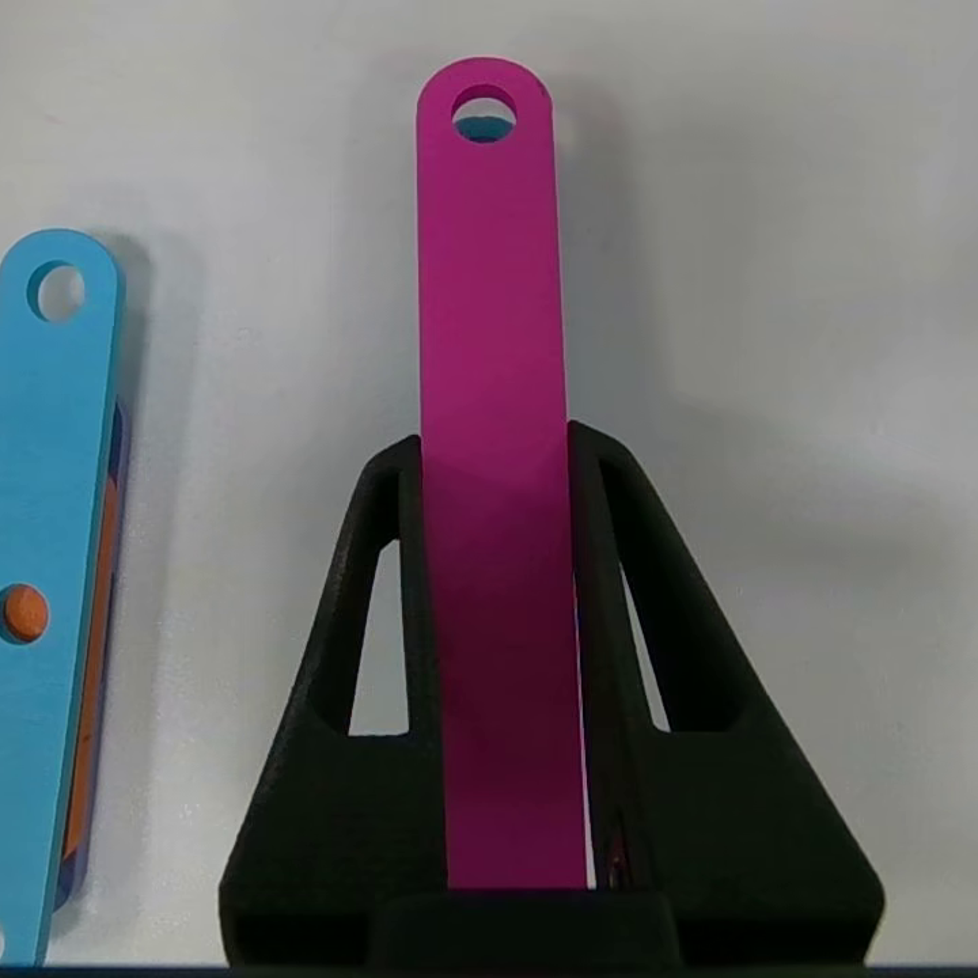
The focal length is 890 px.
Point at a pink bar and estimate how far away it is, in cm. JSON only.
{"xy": [500, 476], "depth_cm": 12.0}
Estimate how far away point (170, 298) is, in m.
0.146
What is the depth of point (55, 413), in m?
0.135
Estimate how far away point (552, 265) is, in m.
0.124
